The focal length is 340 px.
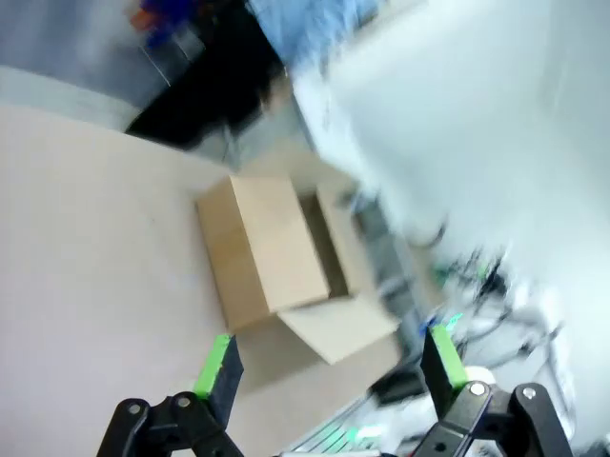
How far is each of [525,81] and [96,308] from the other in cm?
299.5

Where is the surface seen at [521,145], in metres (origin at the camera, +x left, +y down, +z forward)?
(-1.853, -0.887, 2.566)

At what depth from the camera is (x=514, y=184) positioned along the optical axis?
2.611 m

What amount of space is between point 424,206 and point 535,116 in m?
1.363

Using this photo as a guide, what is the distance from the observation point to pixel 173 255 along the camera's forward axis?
53.3 centimetres

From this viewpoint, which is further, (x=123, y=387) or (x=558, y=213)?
(x=558, y=213)

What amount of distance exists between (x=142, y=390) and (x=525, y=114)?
3.338 m

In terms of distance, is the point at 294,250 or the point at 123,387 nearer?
the point at 123,387

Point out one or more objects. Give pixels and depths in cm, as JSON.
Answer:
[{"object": "box", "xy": [277, 258], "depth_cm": 57.5}]

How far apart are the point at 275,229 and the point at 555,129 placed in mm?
3018

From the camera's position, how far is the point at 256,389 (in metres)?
0.559

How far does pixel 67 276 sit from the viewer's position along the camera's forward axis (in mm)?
360

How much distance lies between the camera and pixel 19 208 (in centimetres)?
32.6

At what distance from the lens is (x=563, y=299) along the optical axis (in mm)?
2342

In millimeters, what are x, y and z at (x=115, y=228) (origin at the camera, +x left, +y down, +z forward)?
(291, -26, 454)

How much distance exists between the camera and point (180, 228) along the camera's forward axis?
56.9cm

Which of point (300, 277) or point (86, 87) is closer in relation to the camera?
point (300, 277)

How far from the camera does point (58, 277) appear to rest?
34.8 cm
